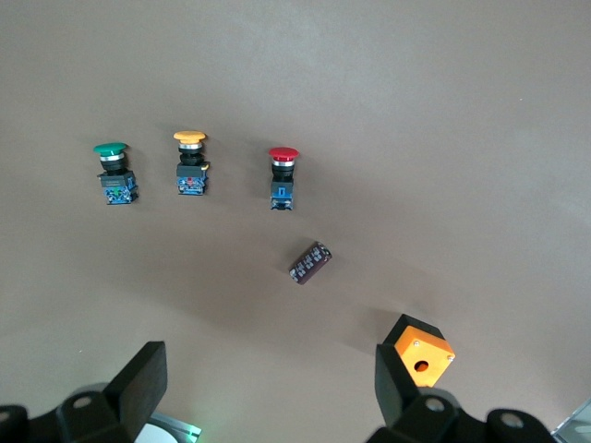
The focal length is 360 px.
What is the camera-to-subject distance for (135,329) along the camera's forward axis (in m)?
0.578

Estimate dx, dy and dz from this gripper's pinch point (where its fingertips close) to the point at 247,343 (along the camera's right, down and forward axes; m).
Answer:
(-0.071, 0.139, 0.423)

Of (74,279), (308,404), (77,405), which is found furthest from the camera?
(308,404)

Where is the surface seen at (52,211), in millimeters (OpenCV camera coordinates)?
(-353, -16, 509)

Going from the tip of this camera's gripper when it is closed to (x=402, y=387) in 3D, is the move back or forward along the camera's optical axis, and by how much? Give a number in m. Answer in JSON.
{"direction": "back", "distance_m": 0.049}

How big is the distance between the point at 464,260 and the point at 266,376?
376mm

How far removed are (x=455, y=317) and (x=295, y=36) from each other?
18.84 inches

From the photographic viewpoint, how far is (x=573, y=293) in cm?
55.5

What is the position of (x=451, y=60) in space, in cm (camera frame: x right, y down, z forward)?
(19.1, -20.3, 44.2)

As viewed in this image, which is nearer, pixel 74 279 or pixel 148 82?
pixel 148 82

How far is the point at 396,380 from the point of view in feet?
0.388

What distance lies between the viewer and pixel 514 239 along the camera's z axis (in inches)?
20.61

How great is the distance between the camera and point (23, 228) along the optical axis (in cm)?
51.8

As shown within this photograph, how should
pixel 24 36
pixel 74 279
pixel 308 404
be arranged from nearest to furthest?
pixel 24 36
pixel 74 279
pixel 308 404

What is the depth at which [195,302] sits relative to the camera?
560mm

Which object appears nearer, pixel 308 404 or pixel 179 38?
pixel 179 38

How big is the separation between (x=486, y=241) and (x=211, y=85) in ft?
1.452

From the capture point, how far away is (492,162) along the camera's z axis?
485 mm

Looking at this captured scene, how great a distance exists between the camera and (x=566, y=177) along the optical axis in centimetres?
49.2

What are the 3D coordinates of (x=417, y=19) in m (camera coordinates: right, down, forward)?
(0.145, -0.245, 0.426)

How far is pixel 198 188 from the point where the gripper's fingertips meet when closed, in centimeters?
34.6

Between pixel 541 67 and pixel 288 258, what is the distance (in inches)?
16.34

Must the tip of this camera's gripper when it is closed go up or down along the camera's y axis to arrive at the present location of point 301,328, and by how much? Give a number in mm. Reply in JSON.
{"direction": "down", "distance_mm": 110}

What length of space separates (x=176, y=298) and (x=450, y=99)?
1.592 feet

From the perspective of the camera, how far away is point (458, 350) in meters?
0.592

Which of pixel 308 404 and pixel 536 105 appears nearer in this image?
pixel 536 105

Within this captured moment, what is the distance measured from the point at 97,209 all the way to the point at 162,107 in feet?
0.587
